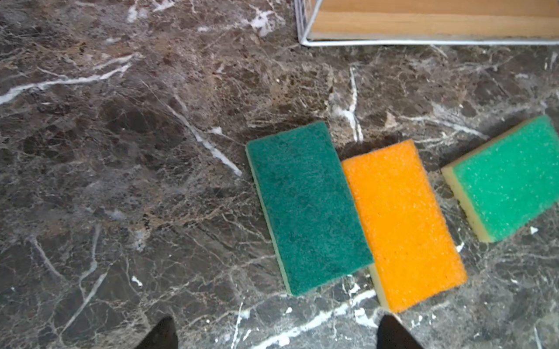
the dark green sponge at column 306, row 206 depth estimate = 23.5 cm
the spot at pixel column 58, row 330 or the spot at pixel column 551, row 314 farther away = the spot at pixel column 551, row 314
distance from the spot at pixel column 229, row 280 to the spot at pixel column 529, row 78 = 36.4 cm
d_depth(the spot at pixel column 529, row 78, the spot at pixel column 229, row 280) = 8.3 cm
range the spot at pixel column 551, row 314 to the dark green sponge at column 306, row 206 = 24.1 cm
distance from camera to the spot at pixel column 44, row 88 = 23.7 cm
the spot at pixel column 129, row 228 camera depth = 22.8 cm
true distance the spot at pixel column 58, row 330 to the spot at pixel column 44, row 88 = 17.6 cm
